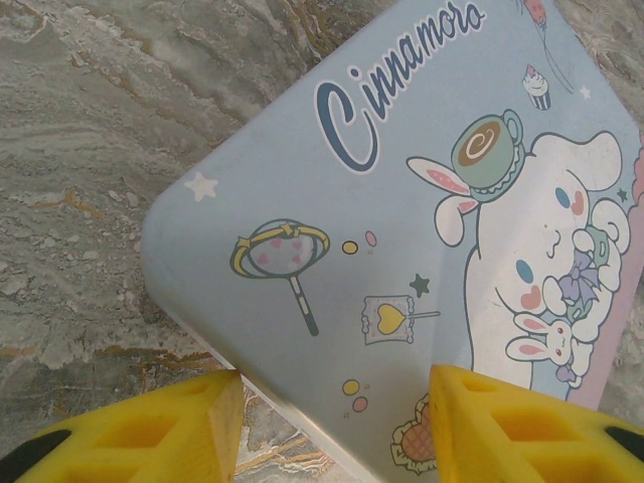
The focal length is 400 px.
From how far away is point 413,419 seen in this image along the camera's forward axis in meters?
0.09

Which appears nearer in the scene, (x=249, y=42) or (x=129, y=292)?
(x=129, y=292)

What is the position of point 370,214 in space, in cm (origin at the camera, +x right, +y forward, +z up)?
(1.1, 9.7, 0.7)

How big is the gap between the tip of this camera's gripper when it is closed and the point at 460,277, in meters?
0.04

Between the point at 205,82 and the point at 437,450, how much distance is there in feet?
0.51

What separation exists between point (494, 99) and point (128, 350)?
14.7 centimetres

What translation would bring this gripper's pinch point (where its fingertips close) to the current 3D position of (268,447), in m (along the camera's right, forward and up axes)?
(-0.023, 0.053, -0.041)

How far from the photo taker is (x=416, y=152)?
0.11 m

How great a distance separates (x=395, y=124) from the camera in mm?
105

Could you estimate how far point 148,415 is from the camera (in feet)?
0.23

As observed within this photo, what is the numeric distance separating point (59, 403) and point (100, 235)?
0.05 meters

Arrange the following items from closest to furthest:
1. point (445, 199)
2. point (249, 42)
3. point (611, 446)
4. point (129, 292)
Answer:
point (611, 446) → point (445, 199) → point (129, 292) → point (249, 42)

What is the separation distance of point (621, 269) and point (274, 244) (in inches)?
5.08

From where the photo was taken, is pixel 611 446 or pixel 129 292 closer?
pixel 611 446

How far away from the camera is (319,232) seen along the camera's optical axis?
89 mm

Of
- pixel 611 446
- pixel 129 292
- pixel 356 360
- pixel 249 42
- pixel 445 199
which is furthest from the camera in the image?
pixel 249 42

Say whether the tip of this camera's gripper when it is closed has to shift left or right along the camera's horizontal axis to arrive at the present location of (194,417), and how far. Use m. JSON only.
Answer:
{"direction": "left", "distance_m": 0.024}

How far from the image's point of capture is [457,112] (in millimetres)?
117

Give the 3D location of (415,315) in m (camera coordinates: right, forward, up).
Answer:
(0.022, 0.098, -0.018)

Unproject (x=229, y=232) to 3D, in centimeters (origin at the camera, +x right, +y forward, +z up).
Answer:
(-2.0, 8.1, 0.2)

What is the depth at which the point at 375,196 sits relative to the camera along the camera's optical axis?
0.10 metres

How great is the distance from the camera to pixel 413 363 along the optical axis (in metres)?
0.10

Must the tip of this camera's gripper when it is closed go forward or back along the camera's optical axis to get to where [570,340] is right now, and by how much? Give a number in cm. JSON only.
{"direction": "forward", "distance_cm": 2.8}

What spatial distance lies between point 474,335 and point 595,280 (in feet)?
0.19

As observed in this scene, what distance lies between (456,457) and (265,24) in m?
0.18

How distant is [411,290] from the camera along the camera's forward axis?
0.10m

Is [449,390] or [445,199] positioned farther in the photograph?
[445,199]
